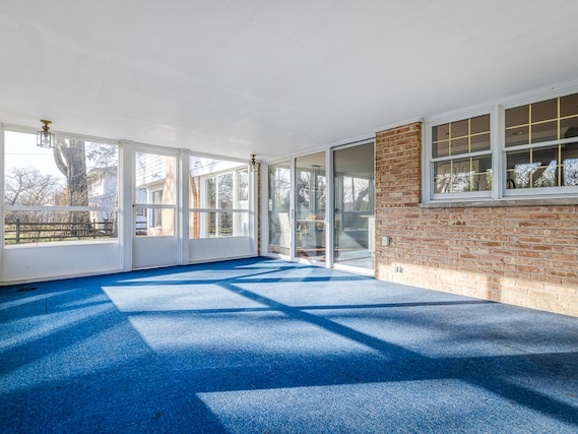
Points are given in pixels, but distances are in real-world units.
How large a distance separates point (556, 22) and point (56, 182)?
6.68 meters

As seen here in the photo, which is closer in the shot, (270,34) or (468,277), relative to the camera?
(270,34)

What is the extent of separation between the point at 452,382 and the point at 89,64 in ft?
13.3

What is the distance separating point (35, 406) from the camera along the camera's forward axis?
182cm

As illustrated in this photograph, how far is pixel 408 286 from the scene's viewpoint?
4.79m

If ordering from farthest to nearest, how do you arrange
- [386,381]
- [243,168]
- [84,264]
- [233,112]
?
1. [243,168]
2. [84,264]
3. [233,112]
4. [386,381]

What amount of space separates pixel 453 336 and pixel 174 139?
539cm

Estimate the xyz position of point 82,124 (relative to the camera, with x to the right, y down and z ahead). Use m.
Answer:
(-3.24, -1.45, 4.97)

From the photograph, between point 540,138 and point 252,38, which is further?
point 540,138

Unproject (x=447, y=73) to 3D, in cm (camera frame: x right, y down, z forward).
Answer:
(164, -148, 327)

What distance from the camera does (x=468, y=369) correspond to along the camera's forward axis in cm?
225

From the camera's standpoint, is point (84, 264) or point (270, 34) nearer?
point (270, 34)

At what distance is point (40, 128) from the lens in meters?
5.14

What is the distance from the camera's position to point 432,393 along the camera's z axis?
1942 millimetres

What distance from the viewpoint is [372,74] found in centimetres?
328

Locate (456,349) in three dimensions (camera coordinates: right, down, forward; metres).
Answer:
(1.37, 1.08, 2.58)

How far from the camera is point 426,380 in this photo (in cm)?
209

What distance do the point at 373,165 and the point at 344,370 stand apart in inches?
161

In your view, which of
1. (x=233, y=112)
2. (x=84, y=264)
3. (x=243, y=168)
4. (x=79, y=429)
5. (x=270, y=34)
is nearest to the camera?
(x=79, y=429)

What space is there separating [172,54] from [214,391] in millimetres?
2768

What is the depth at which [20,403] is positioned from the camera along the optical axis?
1.85m

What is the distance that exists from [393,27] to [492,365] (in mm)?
2655

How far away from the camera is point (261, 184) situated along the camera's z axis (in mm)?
8048
